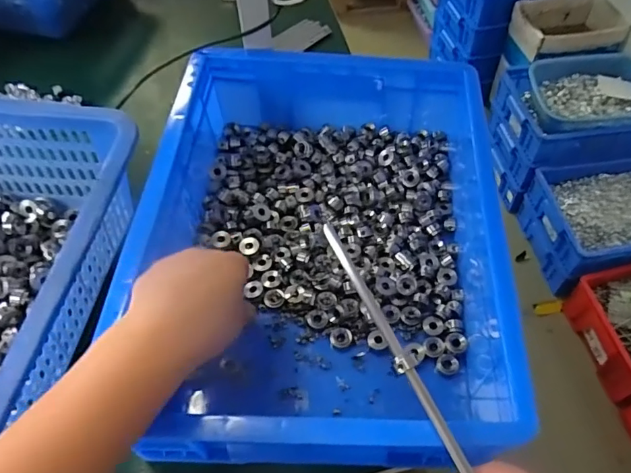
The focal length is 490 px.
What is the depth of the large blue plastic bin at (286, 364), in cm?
47.2
